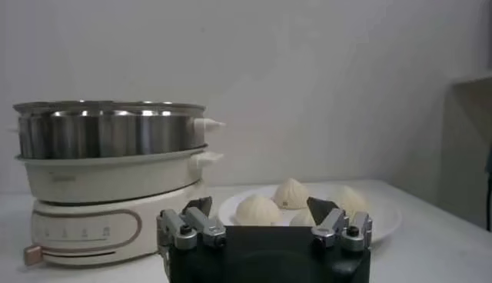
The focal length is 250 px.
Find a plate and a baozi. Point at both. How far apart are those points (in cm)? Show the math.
Plate: pixel (385, 213), depth ≈ 47.3 cm
Baozi: pixel (290, 195), depth ≈ 55.6 cm
Gap in the image plane ≈ 16.6 cm
Depth gap = 55.6 − 47.3 = 8.3 cm
Distance = √(gap in the image plane² + depth gap²) = √(16.6² + 8.3²) = 18.6 cm
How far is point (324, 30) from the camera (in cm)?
67.1
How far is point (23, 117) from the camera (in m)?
0.288
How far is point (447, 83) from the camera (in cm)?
70.8
